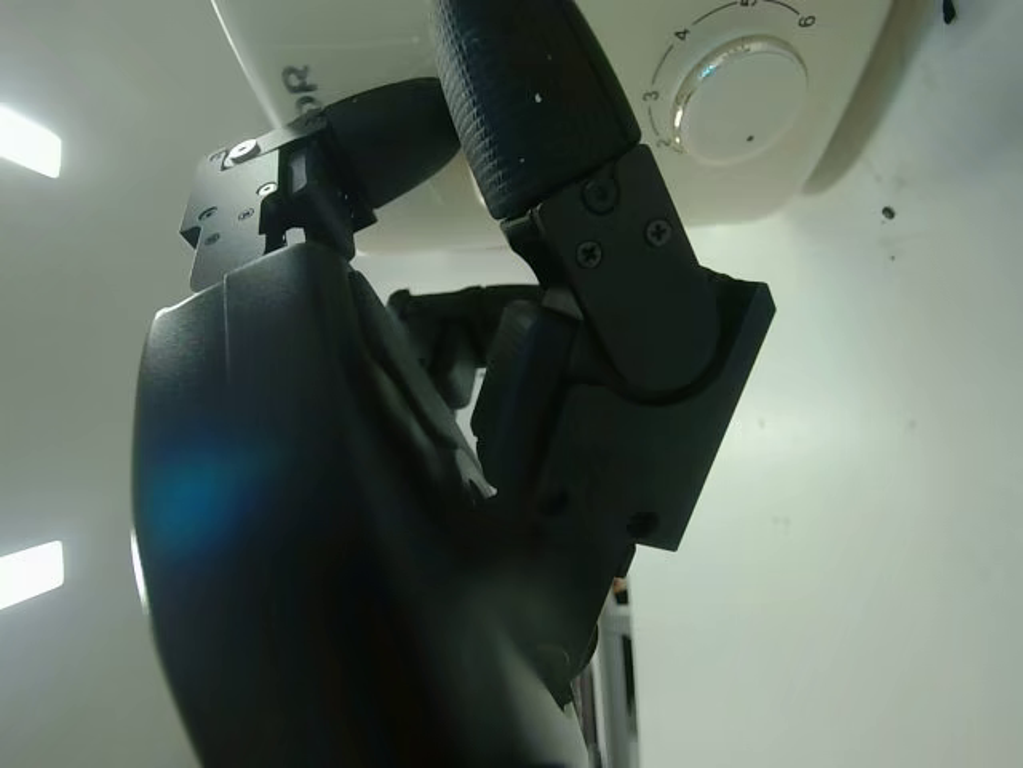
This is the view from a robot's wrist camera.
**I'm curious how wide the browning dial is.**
Approx. 1.1 inches.

